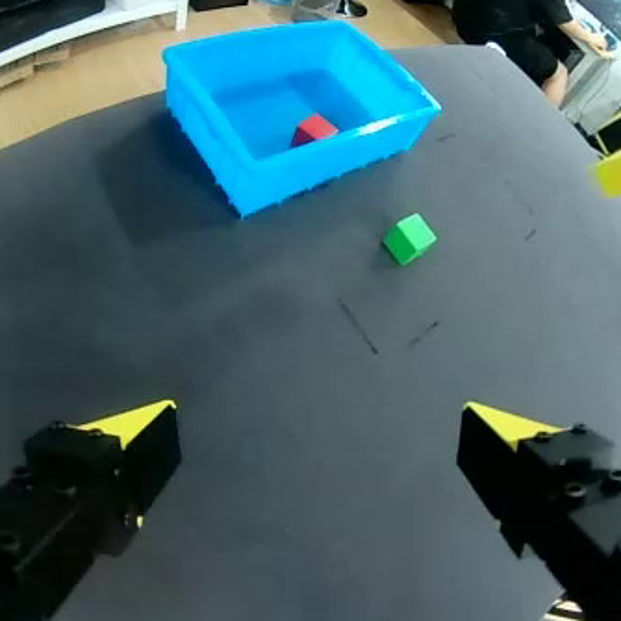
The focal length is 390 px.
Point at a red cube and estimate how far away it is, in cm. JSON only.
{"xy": [314, 128], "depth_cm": 34.3}
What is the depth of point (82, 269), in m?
0.260
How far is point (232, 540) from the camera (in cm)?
20.5
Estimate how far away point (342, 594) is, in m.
0.204
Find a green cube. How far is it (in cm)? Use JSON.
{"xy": [406, 240], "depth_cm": 32.4}
